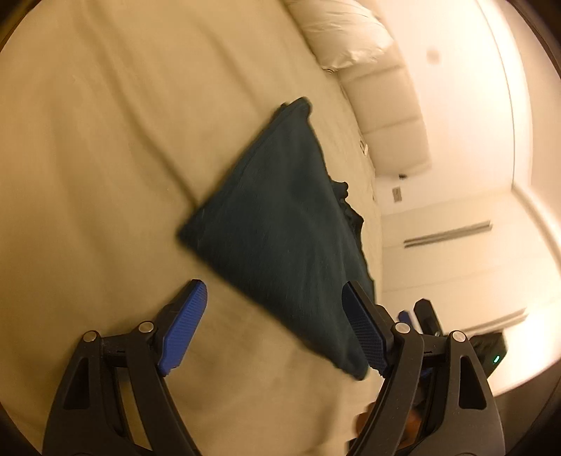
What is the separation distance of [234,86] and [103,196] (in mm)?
168

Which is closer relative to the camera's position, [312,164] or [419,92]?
[312,164]

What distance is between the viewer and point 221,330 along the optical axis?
0.127 m

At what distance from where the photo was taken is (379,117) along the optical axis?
1458 millimetres

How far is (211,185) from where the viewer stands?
144 mm

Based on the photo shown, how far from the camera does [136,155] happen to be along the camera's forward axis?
9.4 centimetres

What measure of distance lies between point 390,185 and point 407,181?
201 millimetres

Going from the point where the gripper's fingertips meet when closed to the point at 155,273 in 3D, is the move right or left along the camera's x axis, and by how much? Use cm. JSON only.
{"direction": "left", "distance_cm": 6.2}

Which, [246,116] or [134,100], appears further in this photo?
[246,116]

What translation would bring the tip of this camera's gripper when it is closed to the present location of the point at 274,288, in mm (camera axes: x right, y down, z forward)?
(0, 12, 31)

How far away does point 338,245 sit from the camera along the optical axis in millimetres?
285

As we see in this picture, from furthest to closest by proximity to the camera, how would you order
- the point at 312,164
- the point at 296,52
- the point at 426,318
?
the point at 296,52 > the point at 312,164 > the point at 426,318

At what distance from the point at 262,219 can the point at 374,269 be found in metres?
0.678

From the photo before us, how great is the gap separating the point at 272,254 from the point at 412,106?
74.92 inches

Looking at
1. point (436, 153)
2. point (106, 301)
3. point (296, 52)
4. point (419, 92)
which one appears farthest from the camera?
point (436, 153)

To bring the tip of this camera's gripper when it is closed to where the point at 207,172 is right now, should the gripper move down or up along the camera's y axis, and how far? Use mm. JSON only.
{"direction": "up", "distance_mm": 73}

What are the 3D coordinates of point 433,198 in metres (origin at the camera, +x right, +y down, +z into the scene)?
(1.778, -0.316, 1.952)

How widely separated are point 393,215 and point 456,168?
0.951 metres

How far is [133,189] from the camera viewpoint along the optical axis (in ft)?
0.303

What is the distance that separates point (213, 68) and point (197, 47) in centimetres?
2.8

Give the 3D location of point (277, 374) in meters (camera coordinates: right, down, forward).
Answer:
(0.002, 0.132, 0.161)

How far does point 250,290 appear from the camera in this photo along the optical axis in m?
0.153

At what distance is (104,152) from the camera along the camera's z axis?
77mm

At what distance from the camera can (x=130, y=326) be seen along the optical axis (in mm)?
80

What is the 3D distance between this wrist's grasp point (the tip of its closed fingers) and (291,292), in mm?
49

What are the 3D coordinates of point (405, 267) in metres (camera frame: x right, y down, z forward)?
(1.185, 0.366, 1.704)

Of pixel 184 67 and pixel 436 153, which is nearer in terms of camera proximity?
pixel 184 67
